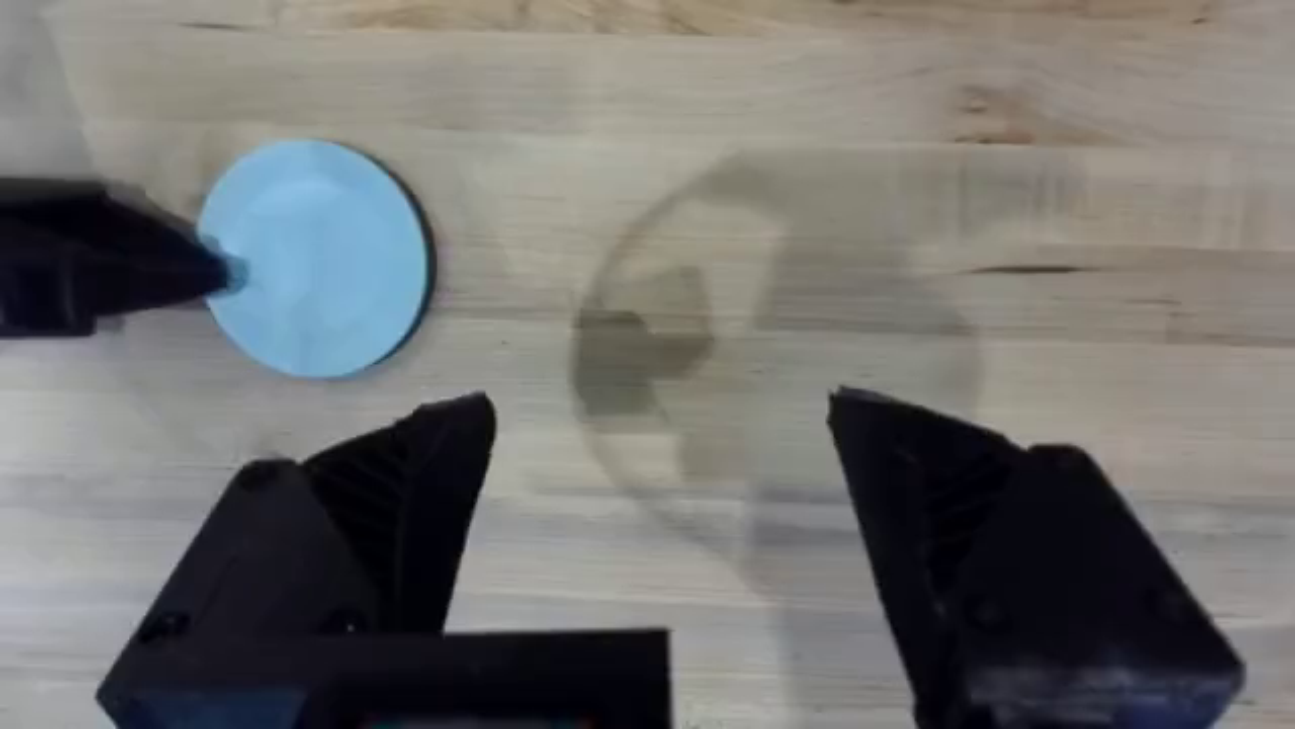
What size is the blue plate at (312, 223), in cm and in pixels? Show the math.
Physical size ≈ 11.4 cm
Edges: (301, 141), (333, 376)
Size in pixels = √((333 − 301)² + (376 − 141)²) = 237 px
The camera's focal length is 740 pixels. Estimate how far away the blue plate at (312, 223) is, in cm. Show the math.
Depth = focal length × physical size ÷ size in pixels = 740 × 11.4 ÷ 237 = 35.6 cm
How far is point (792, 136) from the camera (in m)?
0.35
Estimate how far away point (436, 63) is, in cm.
35.1
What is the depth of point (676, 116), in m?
0.35
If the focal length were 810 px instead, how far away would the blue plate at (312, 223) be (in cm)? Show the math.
Depth = focal length × physical size ÷ size in pixels = 810 × 11.4 ÷ 237 = 39.0 cm
